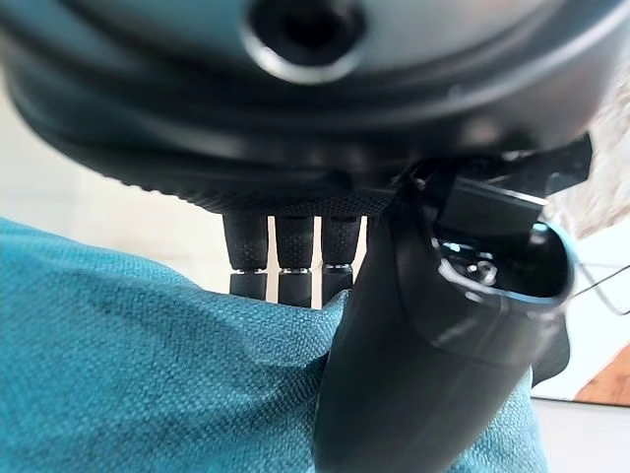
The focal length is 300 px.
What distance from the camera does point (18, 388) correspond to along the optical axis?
0.082m

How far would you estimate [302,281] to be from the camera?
0.143 m

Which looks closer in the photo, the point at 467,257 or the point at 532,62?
the point at 532,62

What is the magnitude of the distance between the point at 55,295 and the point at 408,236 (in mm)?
108

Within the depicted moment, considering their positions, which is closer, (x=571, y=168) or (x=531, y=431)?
(x=571, y=168)

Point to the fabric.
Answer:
(149, 374)

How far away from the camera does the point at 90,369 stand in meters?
0.088

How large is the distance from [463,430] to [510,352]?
2.7 centimetres

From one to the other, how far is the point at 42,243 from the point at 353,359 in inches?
4.38

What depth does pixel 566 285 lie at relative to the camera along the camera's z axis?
2.38 inches

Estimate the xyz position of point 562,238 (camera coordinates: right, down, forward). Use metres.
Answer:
(0.052, -0.002, 0.067)

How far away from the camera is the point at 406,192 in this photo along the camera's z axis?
0.068m

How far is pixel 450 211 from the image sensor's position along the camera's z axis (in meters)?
0.066

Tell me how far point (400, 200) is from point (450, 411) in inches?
1.96

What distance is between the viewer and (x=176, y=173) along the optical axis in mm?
63

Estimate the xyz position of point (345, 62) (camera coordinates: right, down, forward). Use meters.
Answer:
(0.003, -0.030, 0.048)

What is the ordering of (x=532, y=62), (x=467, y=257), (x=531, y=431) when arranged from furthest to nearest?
(x=531, y=431) → (x=467, y=257) → (x=532, y=62)

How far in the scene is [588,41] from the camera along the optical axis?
42mm
